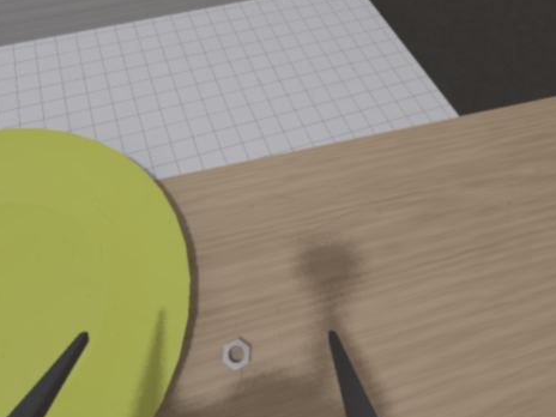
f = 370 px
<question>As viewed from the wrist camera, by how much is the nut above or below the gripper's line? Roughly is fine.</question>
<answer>67 mm down</answer>
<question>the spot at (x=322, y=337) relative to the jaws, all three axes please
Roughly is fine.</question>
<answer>63 mm to the right, 71 mm down and 76 mm forward</answer>
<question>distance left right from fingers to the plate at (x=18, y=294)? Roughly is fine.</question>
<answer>140 mm to the left</answer>
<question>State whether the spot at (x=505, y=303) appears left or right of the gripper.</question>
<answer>Right</answer>
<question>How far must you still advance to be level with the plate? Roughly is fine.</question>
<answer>Approx. 86 mm</answer>
